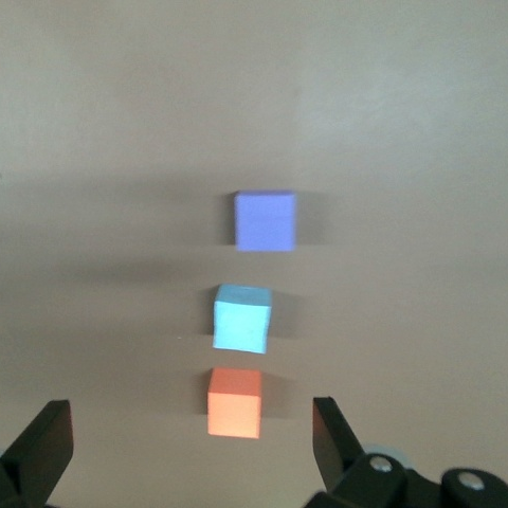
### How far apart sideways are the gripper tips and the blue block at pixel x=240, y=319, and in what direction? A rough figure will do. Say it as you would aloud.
right by thirty-eight millimetres

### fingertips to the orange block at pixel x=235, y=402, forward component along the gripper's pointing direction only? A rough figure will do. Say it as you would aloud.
three hundred sixteen millimetres

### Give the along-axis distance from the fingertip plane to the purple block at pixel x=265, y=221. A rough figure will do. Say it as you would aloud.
two hundred seventy-four millimetres

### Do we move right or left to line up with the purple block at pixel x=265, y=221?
right

